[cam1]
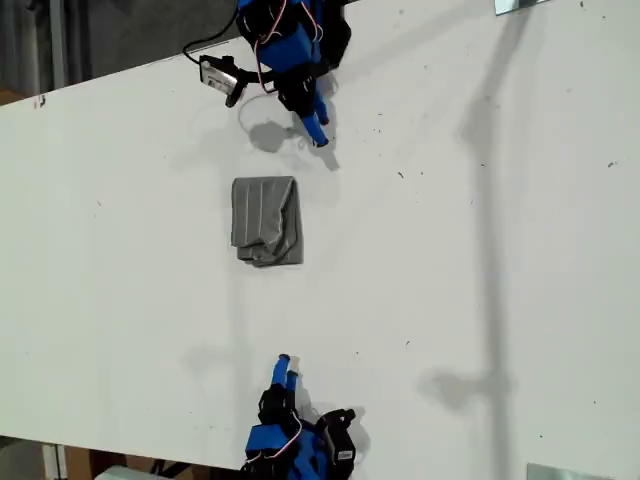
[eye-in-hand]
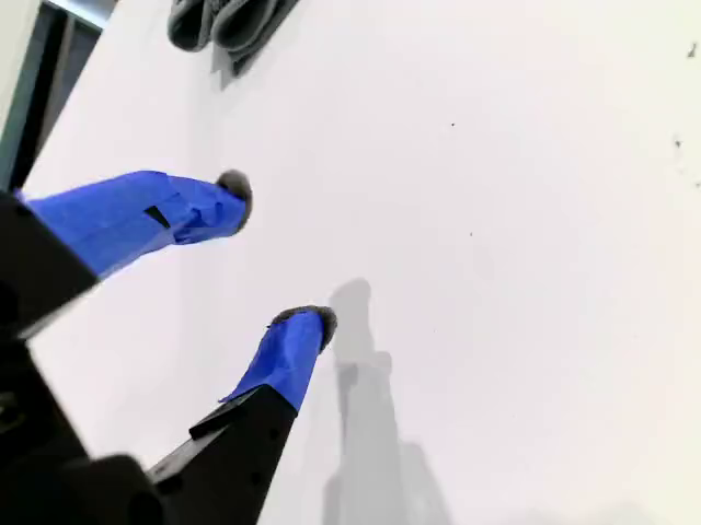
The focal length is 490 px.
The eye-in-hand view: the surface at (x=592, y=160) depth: 0.121 m
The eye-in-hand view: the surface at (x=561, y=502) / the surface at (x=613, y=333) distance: 0.039 m
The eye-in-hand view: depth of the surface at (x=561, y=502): 0.109 m
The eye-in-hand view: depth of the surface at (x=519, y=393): 0.121 m
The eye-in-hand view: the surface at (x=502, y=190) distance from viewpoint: 0.136 m
